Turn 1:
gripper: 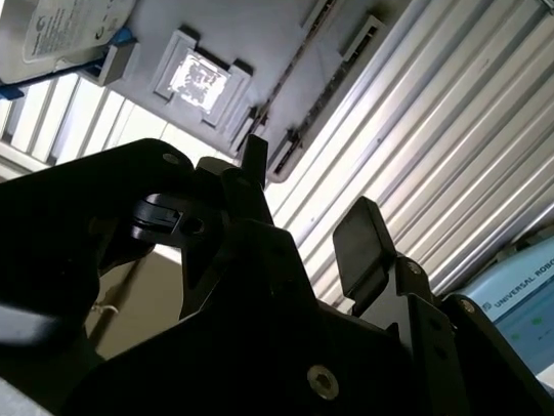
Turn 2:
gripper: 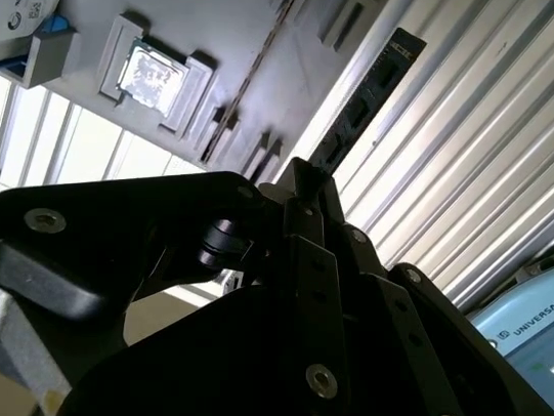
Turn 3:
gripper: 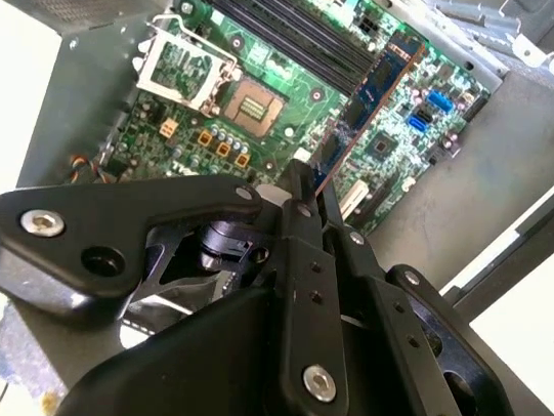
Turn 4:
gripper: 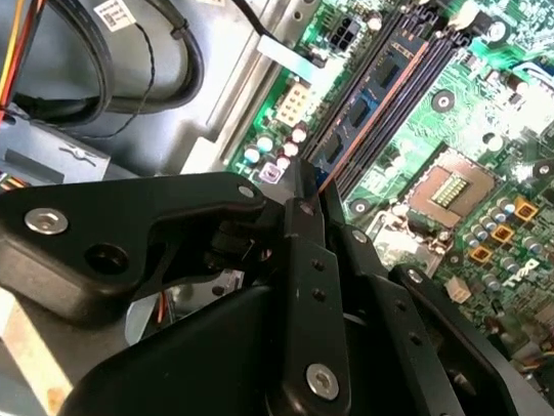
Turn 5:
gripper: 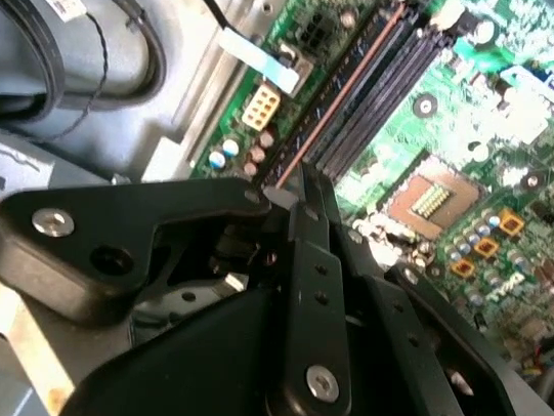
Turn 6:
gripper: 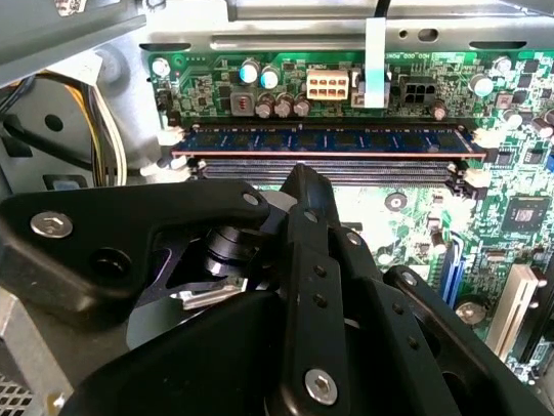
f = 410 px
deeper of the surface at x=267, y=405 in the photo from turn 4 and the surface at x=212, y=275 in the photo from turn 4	the surface at x=212, y=275 in the photo from turn 4
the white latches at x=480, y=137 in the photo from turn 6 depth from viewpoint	18 cm
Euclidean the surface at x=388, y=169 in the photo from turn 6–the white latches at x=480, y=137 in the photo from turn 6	5 cm
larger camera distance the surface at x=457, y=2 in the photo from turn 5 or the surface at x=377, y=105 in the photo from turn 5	the surface at x=377, y=105 in the photo from turn 5
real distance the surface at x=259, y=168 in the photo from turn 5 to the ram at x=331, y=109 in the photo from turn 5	6 cm
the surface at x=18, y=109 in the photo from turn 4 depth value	17 cm
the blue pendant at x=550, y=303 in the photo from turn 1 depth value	39 cm
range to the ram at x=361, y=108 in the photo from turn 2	13 cm
